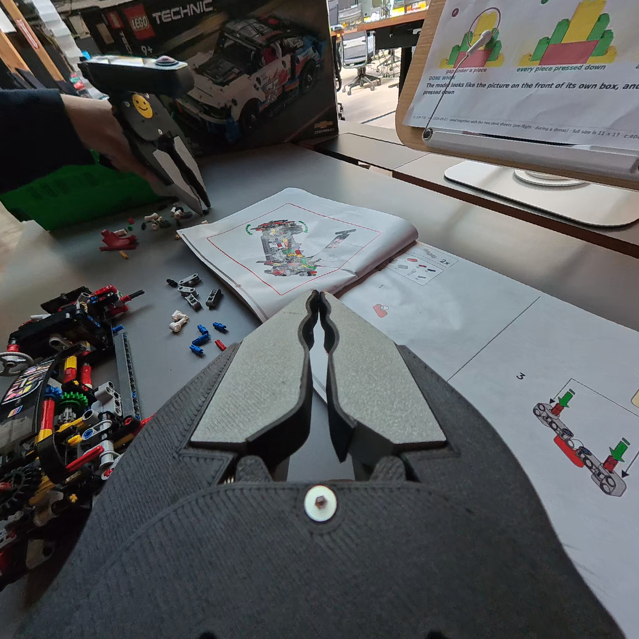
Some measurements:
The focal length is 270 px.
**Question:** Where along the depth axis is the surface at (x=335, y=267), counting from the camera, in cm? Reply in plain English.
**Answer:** The distance from the camera to the surface at (x=335, y=267) is 27.0 cm.

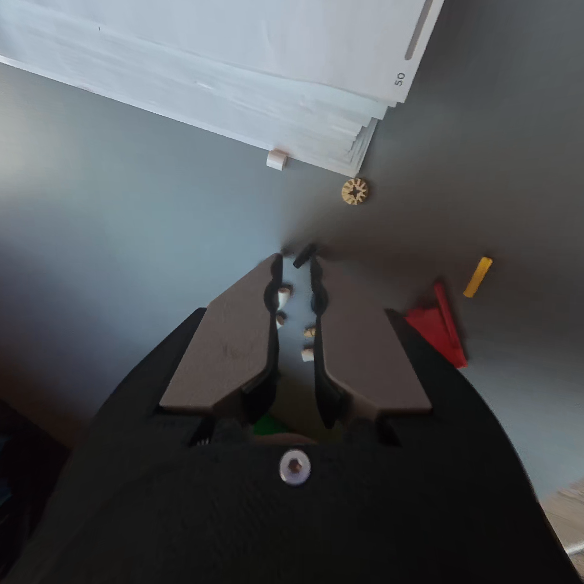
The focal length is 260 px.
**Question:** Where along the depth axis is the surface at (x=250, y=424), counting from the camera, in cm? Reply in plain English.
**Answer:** The distance from the camera to the surface at (x=250, y=424) is 7.8 cm.

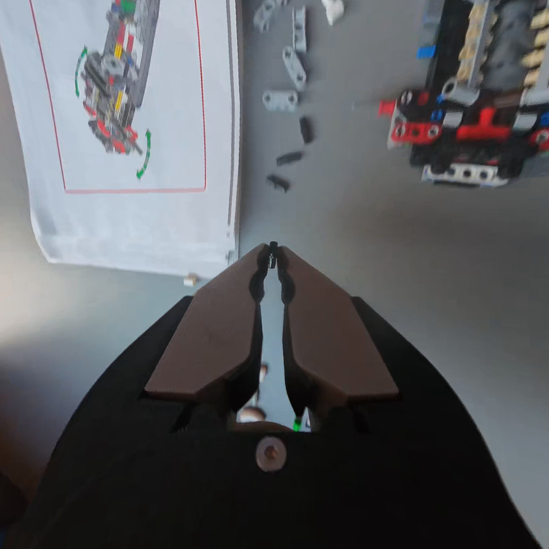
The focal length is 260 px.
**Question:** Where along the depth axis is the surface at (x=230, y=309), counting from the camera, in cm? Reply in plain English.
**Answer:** The distance from the camera to the surface at (x=230, y=309) is 8.9 cm.

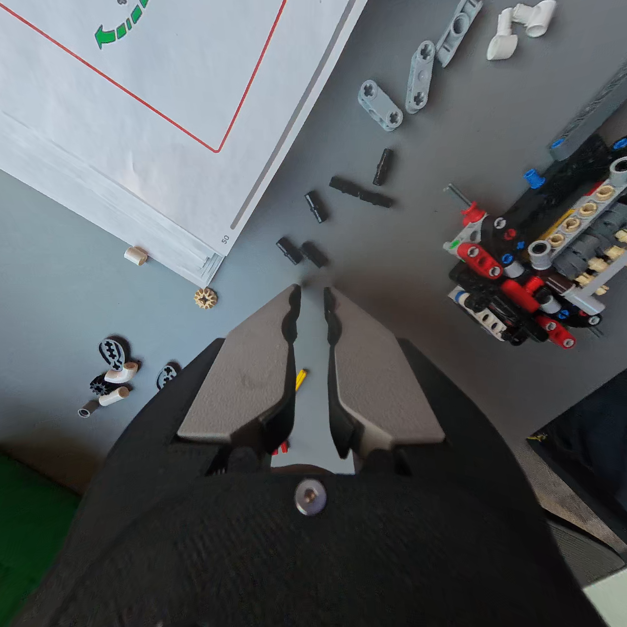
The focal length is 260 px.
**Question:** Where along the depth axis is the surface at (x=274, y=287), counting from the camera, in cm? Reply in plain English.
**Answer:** The distance from the camera to the surface at (x=274, y=287) is 15.6 cm.

